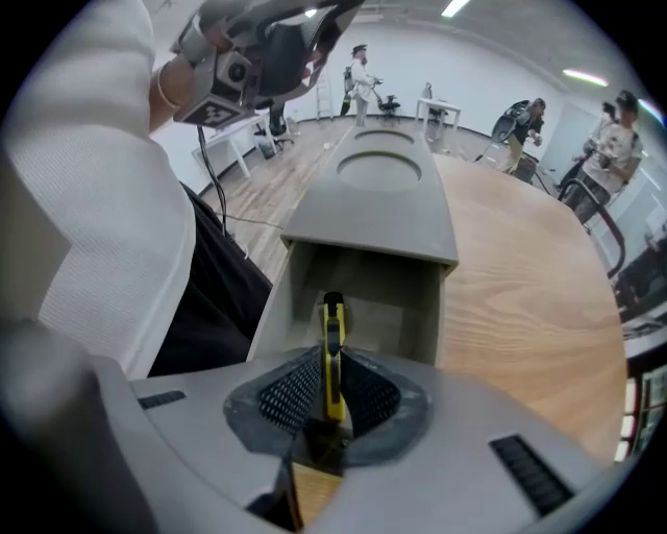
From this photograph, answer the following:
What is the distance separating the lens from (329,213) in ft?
0.356

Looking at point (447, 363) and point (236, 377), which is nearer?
point (236, 377)

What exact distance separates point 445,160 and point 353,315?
1.327 feet

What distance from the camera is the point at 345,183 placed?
124mm

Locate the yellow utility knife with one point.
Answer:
(331, 345)

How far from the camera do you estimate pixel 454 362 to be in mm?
111

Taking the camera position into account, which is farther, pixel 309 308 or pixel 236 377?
pixel 309 308

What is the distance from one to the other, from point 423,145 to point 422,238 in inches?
5.89

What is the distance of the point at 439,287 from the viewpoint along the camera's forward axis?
0.088m

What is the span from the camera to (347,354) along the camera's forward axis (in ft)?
0.303

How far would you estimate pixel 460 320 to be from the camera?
12.7 centimetres

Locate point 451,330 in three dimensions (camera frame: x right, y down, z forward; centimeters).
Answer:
(11.4, 5.9, 12.5)

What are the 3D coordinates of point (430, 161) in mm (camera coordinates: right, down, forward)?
(100, -110, 127)

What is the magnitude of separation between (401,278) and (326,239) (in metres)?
0.089

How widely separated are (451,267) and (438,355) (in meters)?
0.052

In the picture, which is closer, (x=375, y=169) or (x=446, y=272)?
(x=446, y=272)

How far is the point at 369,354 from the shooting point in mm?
91

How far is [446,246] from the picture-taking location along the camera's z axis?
0.271 feet

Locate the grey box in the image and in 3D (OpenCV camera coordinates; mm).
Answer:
(402, 304), at (63, 32, 135)
